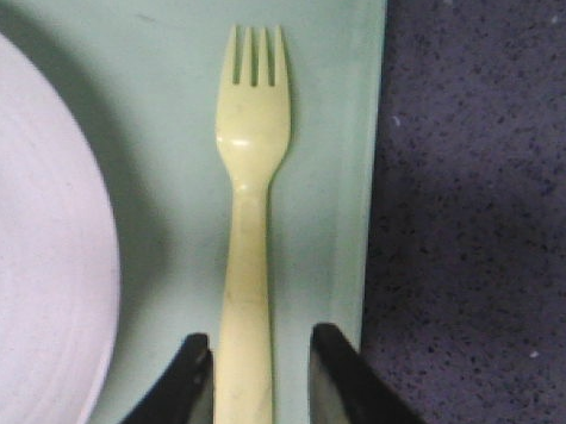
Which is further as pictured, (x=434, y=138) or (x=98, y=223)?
(x=434, y=138)

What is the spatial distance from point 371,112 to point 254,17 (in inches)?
2.20

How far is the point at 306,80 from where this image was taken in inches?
8.46

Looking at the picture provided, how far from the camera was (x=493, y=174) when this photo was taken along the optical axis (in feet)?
0.726

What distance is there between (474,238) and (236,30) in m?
0.116

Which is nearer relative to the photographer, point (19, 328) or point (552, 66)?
point (19, 328)

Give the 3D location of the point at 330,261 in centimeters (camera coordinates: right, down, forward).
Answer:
(1.7, 1.8, 21.3)

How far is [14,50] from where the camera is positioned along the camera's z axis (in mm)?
182

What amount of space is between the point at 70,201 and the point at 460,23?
15.5 cm

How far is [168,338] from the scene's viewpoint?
0.210 meters

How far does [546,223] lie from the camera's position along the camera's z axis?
22.2cm

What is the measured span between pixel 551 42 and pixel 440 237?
0.084m

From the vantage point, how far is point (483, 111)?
0.222m

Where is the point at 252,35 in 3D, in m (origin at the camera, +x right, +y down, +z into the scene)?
(-0.011, -0.065, 0.214)

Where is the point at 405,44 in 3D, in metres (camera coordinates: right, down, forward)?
(0.045, -0.062, 0.221)

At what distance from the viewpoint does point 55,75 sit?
0.685 ft

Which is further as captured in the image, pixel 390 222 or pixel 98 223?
pixel 390 222

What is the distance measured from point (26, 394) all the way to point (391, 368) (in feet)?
0.423

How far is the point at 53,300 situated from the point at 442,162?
0.489 ft

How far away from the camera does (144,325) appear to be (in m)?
0.210

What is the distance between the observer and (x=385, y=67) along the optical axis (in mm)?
220
